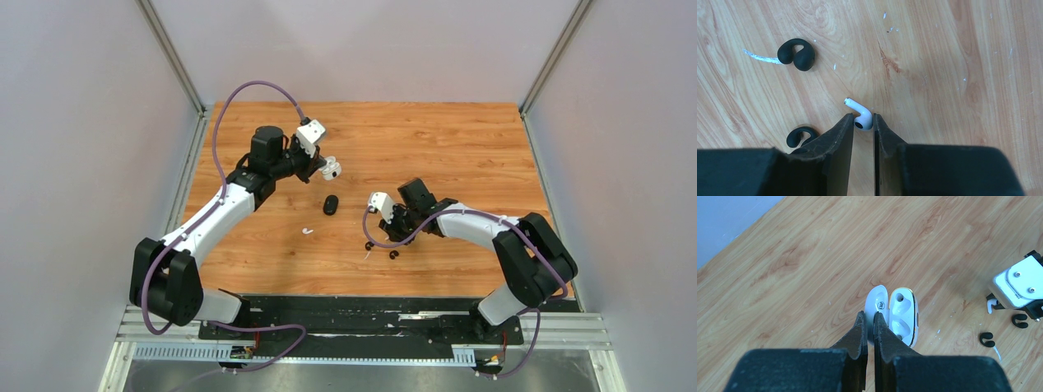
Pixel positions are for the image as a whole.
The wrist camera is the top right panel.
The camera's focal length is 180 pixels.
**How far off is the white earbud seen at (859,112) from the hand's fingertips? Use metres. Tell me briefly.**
From the end effector fingertips to the white earbud seen at (859,112) it is 0.006 metres.

